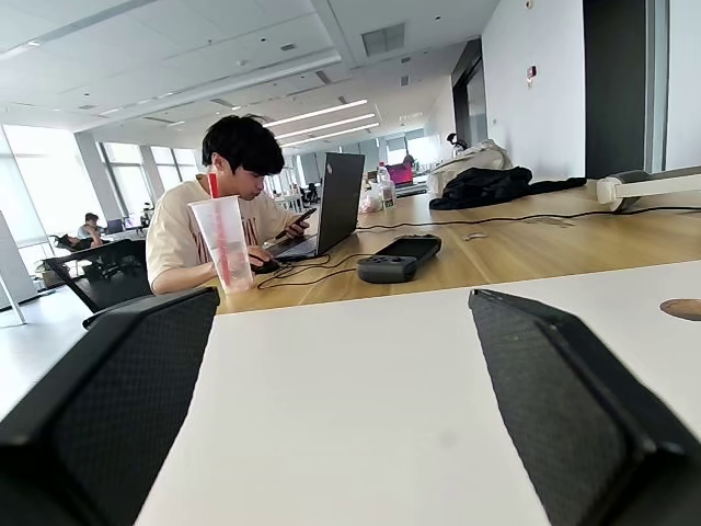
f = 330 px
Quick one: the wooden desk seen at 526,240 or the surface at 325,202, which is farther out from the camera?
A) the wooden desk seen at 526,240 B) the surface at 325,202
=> B
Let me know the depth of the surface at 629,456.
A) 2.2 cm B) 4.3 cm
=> B
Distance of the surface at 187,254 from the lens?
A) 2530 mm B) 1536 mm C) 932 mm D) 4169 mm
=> C
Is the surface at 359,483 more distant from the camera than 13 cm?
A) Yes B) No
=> A
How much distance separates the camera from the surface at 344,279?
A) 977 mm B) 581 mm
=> B
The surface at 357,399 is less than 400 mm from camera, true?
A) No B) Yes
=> B
